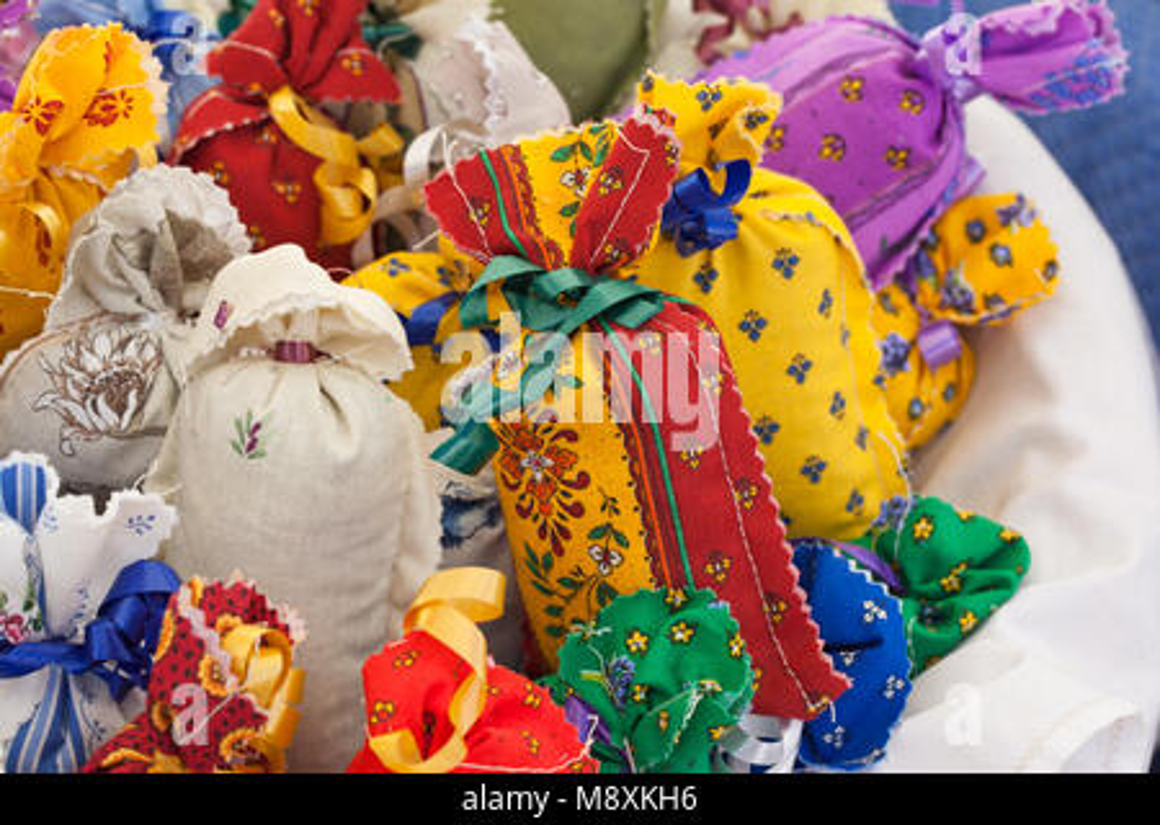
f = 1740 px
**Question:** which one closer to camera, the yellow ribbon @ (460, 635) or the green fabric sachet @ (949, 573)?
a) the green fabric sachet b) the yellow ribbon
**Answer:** b

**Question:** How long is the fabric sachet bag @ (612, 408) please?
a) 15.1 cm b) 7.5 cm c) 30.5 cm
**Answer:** a

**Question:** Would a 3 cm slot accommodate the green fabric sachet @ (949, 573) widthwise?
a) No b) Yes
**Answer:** a

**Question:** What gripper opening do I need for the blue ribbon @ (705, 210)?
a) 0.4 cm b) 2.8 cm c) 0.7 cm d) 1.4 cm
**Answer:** b

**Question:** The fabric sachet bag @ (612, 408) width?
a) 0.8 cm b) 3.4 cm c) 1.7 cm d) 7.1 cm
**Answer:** d

